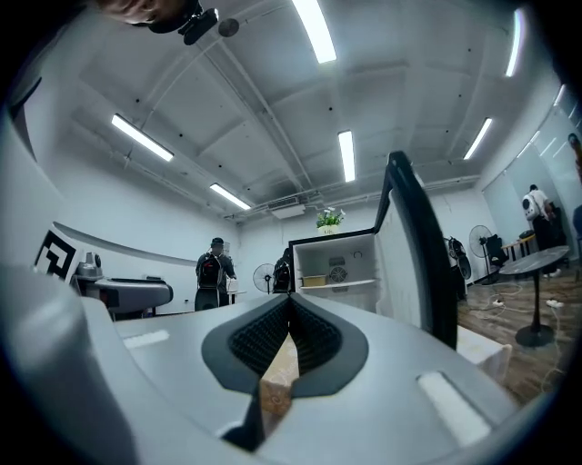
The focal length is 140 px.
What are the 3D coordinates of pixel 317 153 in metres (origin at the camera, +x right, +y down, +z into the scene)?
(0.572, -1.694, 2.782)

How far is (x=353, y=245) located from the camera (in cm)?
66.7

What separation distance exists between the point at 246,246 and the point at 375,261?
4.567 m

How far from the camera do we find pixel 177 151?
189.6 centimetres

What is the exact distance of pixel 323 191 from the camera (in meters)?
3.567

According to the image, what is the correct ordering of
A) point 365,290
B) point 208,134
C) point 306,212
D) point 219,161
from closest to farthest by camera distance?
point 365,290 < point 208,134 < point 219,161 < point 306,212

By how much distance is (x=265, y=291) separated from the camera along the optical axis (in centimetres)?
345.5

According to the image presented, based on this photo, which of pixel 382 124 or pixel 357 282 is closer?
pixel 357 282

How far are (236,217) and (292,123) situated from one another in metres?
3.325

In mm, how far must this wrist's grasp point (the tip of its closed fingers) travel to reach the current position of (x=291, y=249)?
534

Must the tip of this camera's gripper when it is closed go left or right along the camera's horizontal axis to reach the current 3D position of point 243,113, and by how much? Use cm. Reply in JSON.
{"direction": "left", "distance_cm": 73.6}

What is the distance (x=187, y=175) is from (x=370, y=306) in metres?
3.928

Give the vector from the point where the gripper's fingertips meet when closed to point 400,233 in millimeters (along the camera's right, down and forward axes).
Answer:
(231, -44, 134)

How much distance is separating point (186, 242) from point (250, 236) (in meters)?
2.096

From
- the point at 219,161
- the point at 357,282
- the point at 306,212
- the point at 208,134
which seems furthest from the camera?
the point at 306,212

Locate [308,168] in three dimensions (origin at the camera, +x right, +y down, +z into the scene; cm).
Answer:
(41.1, -149.8, 318.6)

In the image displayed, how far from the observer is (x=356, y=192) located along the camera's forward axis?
3.430 metres

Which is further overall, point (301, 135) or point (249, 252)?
point (249, 252)

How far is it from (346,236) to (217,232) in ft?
14.231

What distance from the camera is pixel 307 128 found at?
224.2cm

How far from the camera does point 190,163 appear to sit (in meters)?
2.246

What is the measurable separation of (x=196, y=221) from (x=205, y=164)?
1.685 metres

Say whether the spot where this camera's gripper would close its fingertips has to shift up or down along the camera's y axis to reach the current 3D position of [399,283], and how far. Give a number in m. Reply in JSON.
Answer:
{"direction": "down", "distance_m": 0.084}

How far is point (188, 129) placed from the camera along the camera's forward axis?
1814 mm

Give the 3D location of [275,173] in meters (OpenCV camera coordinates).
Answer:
(-0.389, -1.384, 3.203)

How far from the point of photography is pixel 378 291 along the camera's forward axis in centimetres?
52.3

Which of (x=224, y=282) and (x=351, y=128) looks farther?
(x=351, y=128)
